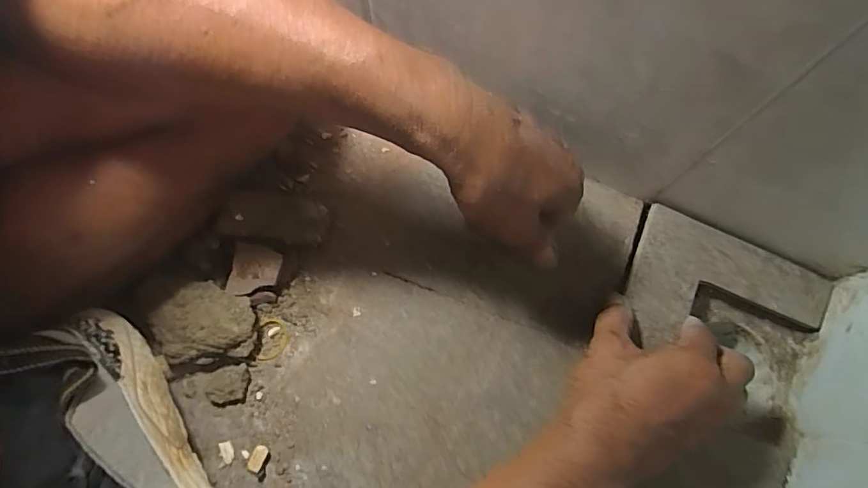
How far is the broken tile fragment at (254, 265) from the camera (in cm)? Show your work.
Endpoints: (255, 243), (243, 295)
Physical size ~ 4.1 cm
Size in the image = sqrt((255 - 243)**2 + (295 - 243)**2) = 53 px
Focal length ~ 510 px
Depth = focal length * physical size / size in the image = 510 * 4.1 / 53 = 39.5 cm
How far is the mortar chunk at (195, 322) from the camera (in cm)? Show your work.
Endpoints: (147, 321), (256, 321)
Physical size ~ 8.3 cm
Size in the image = 256 - 147 = 109 px
Depth = focal length * physical size / size in the image = 510 * 8.3 / 109 = 38.8 cm
